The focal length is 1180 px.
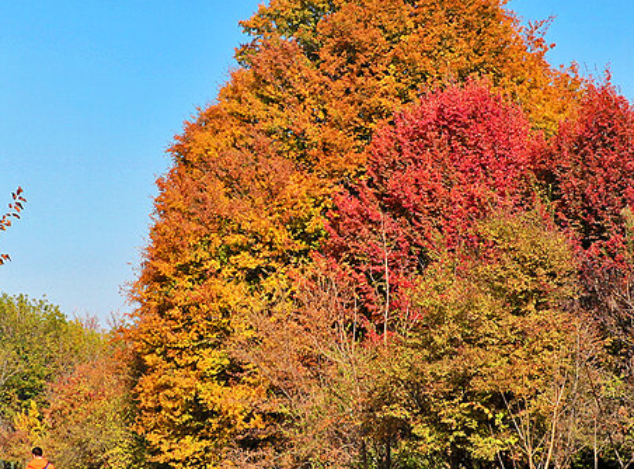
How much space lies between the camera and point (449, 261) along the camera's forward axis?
27330 mm

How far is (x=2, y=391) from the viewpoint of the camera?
65.9 m

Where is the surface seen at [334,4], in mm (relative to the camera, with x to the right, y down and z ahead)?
(684, -8547, 43948)

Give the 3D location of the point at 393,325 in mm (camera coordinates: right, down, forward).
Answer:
(2066, 2477, 34058)

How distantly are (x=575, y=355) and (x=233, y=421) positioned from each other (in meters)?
19.5

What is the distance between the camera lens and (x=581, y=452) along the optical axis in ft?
75.2

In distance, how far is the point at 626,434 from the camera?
2227cm

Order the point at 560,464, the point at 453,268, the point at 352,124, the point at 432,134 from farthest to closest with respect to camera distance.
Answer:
the point at 352,124 > the point at 432,134 > the point at 453,268 > the point at 560,464

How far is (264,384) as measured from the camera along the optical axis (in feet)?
115

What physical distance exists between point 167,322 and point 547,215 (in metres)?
16.4

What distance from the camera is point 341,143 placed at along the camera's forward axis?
3997 cm

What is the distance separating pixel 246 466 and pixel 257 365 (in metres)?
3.51

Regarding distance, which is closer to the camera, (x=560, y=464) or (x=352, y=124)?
(x=560, y=464)

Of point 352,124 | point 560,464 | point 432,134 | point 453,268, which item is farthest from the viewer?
point 352,124

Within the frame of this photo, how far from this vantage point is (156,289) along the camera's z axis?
43.9m

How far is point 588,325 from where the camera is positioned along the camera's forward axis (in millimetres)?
22447

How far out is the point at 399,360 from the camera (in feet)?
73.6

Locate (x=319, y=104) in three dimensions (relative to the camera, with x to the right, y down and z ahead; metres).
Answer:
(0.08, -4.54, 41.50)

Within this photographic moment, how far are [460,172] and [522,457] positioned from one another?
13528 mm

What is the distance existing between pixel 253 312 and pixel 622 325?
13046 millimetres

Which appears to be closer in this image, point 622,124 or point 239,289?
point 622,124

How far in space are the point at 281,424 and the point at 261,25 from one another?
55.0 feet

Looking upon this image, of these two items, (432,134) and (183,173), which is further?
(183,173)
